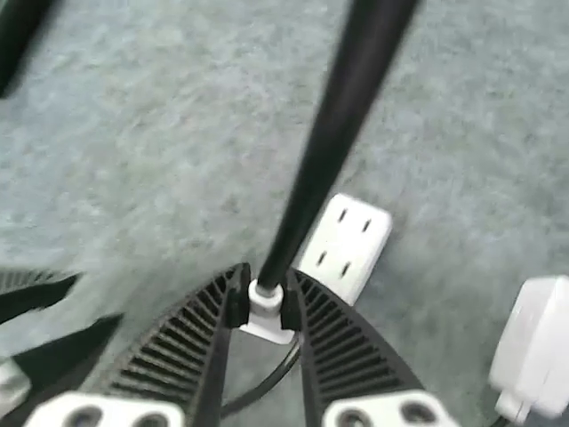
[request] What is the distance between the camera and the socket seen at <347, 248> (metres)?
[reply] 0.180 metres
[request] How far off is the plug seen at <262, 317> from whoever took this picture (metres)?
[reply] 0.125 metres
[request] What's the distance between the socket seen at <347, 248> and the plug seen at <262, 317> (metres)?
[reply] 0.066 metres
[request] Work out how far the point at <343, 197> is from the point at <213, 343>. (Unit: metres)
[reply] 0.112 metres
